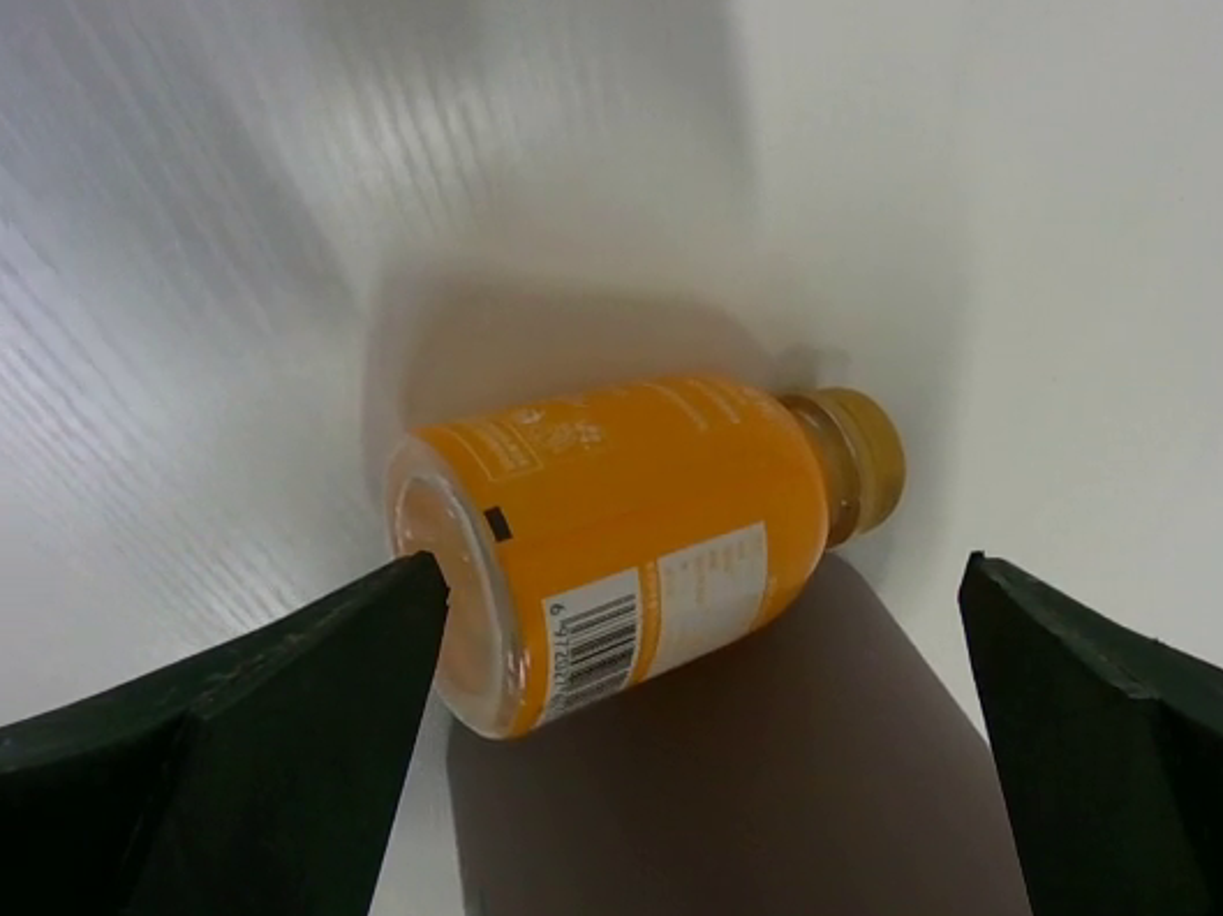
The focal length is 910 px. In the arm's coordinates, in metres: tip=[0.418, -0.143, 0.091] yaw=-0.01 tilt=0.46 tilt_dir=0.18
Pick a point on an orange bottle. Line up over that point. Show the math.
Orange bottle: at (616, 530)
Spot straight below the gripper: (614, 431)
Error right in the picture ≈ -0.007 m
Error up in the picture ≈ -0.008 m
Picture right, in the arm's axes = (cos(yaw), sin(yaw)) = (cos(-0.01), sin(-0.01)) = (1.000, -0.010)
Picture up, in the arm's axes = (-sin(yaw), cos(yaw)) = (0.010, 1.000)
Move = error right × picture right + error up × picture up = -0.007 × (1.000, -0.010) + (-0.008) × (0.010, 1.000) = (-0.007, -0.008) m
Target = tip + move = (0.418, -0.143) + (-0.007, -0.008) = (0.411, -0.151) m
Distance to move = √((-0.007)² + (-0.008)²) = 0.011 m
Lined up to begin with (within 0.02 m)? 0.011 < 0.02, so yes
